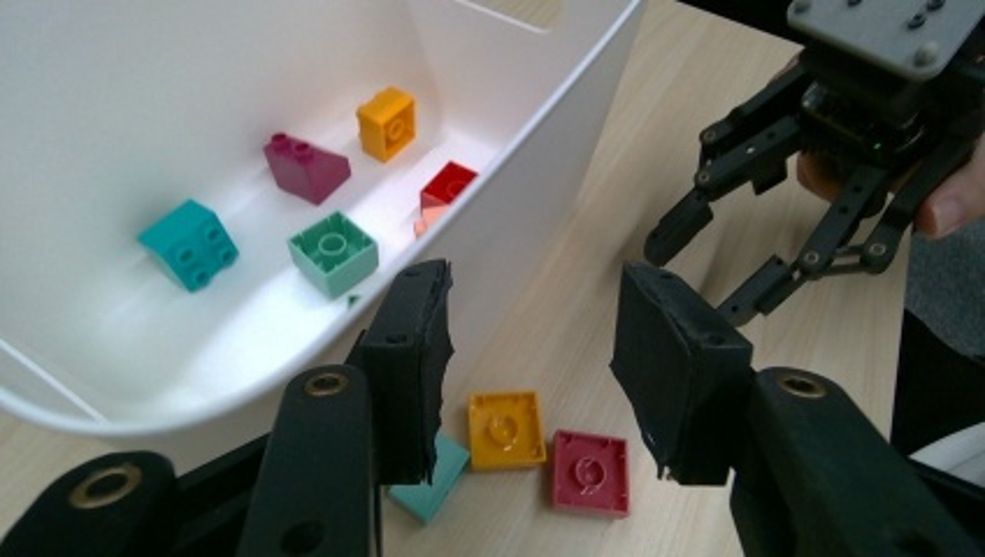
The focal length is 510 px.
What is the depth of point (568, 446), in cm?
22.2
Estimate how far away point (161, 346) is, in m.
0.23
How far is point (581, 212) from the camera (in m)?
0.31
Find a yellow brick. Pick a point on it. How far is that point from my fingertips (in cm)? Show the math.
Where the fingertips would meet: at (535, 312), depth: about 11.4 cm
Yellow brick: at (505, 428), depth: about 22.5 cm
Forward = object depth - fingertip depth = 22.5 - 11.4 = 11.1 cm
Right of the fingertips: about -0.4 cm
Down from the fingertips: about 5.9 cm
Distance = sqrt(forward^2 + right^2 + down^2) = sqrt(11.1^2 + (-0.4)^2 + 5.9^2) = 12.6 cm
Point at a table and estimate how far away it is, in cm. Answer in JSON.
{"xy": [698, 70], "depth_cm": 41.9}
